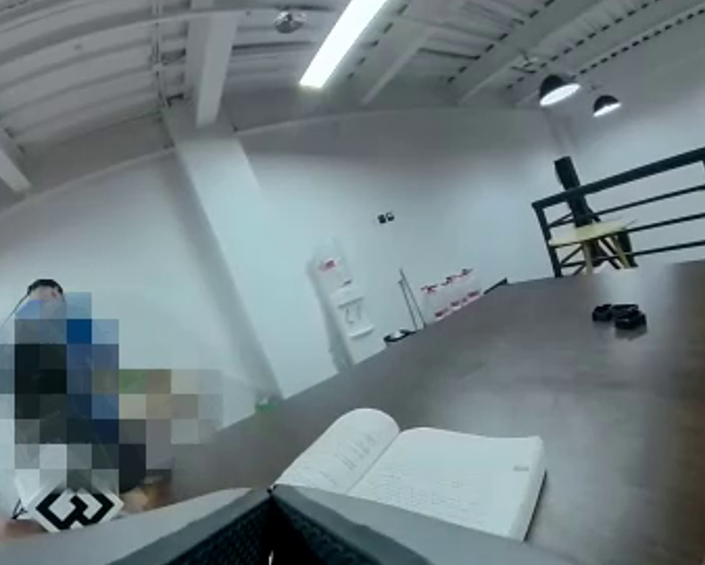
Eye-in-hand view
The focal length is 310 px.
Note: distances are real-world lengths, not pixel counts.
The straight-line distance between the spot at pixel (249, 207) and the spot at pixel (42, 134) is 6.2 feet.
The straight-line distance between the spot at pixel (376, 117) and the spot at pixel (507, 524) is 13.4 feet.
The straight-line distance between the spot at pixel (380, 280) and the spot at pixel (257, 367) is 5.1 feet.
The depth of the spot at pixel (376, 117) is 12.1 feet.
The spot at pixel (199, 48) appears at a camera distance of 5.8 feet.
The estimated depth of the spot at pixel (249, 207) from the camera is 8.4 feet.
